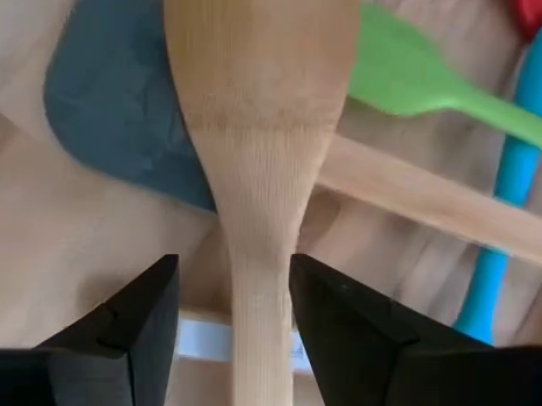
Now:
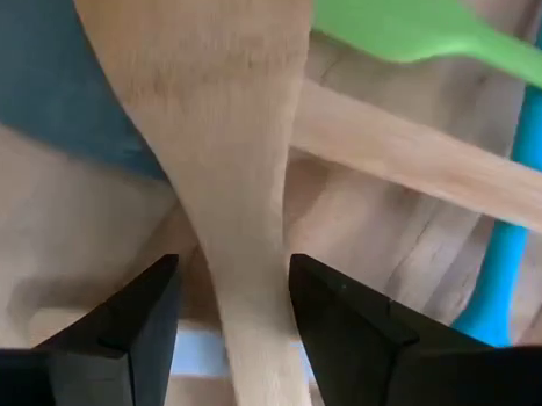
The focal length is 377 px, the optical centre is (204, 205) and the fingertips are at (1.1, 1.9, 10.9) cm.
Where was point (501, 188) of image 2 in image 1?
[485, 220]
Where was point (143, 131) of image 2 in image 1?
[201, 156]
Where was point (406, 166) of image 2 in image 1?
[406, 200]
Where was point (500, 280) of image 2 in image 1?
[486, 294]
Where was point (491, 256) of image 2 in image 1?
[478, 275]
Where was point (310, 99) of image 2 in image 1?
[330, 147]
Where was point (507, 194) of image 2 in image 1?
[490, 225]
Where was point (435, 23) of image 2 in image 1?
[429, 84]
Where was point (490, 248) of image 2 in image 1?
[477, 268]
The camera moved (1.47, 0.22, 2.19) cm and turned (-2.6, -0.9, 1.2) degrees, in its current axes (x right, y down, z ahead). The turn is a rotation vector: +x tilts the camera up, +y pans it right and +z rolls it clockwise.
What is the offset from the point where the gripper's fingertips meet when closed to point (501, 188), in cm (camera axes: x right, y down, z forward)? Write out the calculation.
In image 1: (485, 220)
Lens distortion: small
With the camera's turn undone = (485, 220) rotated by (2.6, 0.9, -1.2) degrees = (494, 197)
Shift in y = 197 − 188 = 9 px, too small to triangulate
Estimated depth ≈ 11.0 cm
Right of the camera = (x − centre x) × depth / focal length = (501 − 204) × 11.0 / 377 = 8.7 cm
Down from the camera = (y − centre y) × depth / focal length = (188 − 205) × 11.0 / 377 = -0.5 cm
Offset = (right, down, depth) − fingertips = (8.7, -0.5, 11.0) − (1.1, 1.9, 10.9) = (7.6, -2.4, 0.1) cm
Would the fingertips close on that exact spot? no
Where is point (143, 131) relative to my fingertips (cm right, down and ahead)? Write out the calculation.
In image 1: (201, 156)
Lens distortion: small
With the camera's turn undone = (201, 156) rotated by (2.6, 0.9, -1.2) degrees = (206, 139)
Shift in x = 206 − 143 = 63 px
Pixels from centre = 206 − 204 = 2 px
Depth = (focal length × move right − pixels from centre × move ahead) / shift = (377 × 1.47 − 2 × 2.19) / 63 = (554.19 − 4.38) / 63 = 549.81 / 63 = 8.7 cm
Right of the camera = (x − centre x) × depth / focal length = (143 − 204) × 8.7 / 377 = -1.4 cm
Down from the camera = (y − centre y) × depth / focal length = (131 − 205) × 8.7 / 377 = -1.7 cm
Offset = (right, down, depth) − fingertips = (-1.4, -1.7, 8.7) − (1.1, 1.9, 10.9) = (-2.5, -3.6, -2.2) cm
Would the fingertips close on that exact spot? no
